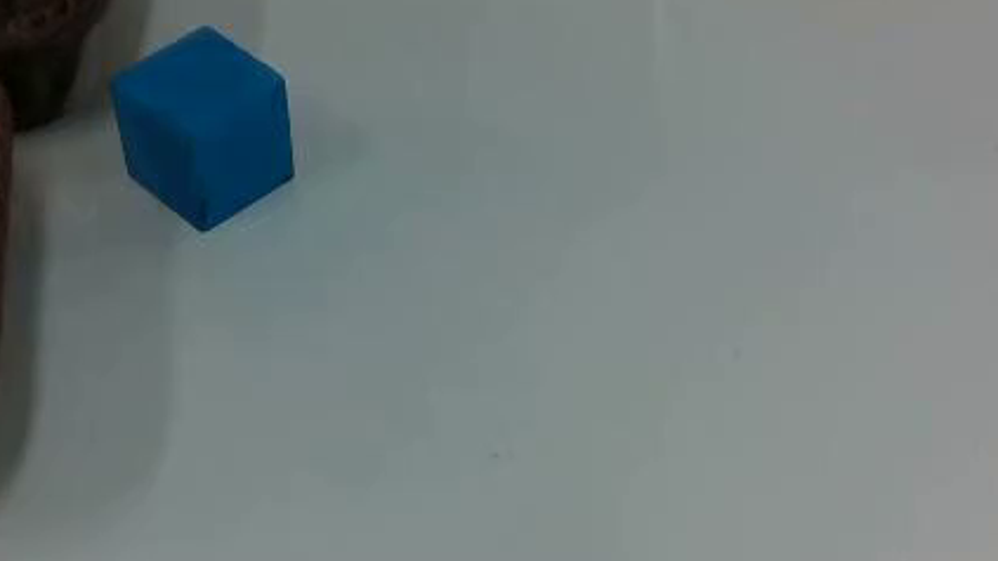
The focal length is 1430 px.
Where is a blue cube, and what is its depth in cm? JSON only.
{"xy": [206, 126], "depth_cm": 53.6}
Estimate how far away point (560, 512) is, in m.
0.48
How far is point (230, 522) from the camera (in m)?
0.48
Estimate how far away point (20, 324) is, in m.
0.54
